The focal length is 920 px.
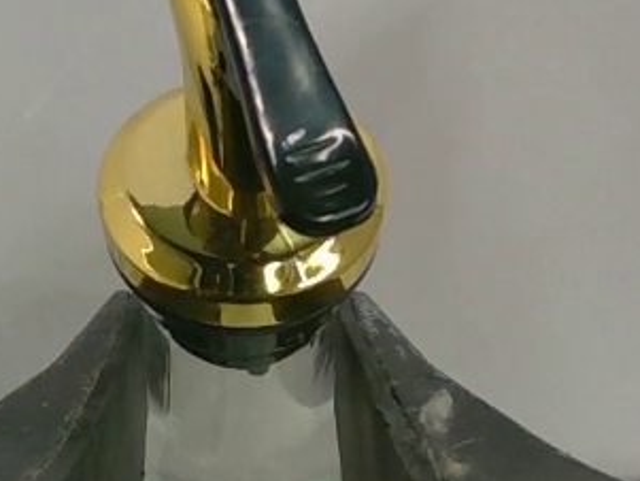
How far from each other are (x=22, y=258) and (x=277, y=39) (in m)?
0.435

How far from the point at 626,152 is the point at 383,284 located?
0.466 ft

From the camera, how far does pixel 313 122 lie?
0.270 feet

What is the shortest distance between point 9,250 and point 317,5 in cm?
22.6

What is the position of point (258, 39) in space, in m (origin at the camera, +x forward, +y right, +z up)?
(0.082, -0.006, 0.018)

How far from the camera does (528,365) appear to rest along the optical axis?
0.553 m

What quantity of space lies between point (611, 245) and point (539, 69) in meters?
0.124

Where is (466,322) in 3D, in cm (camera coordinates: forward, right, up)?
(52.3, 8.1, -4.5)

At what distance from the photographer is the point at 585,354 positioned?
544mm

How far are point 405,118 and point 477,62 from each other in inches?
1.64

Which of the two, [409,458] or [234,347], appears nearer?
[409,458]

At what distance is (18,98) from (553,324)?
0.312m

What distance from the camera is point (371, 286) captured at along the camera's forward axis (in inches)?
19.64

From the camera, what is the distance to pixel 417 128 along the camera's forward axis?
1.363ft

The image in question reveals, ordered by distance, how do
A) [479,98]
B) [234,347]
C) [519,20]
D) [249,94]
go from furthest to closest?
[479,98] → [519,20] → [234,347] → [249,94]

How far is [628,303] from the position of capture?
50.7 cm

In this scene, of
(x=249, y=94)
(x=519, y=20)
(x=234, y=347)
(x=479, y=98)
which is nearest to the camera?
(x=249, y=94)

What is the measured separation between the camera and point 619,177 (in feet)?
1.436

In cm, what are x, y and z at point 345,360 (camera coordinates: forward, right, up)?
(13.0, 0.3, -1.7)

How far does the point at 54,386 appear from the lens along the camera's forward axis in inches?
3.97

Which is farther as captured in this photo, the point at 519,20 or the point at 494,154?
the point at 494,154

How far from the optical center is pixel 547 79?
39.5cm

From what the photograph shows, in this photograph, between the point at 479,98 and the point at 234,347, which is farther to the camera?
the point at 479,98
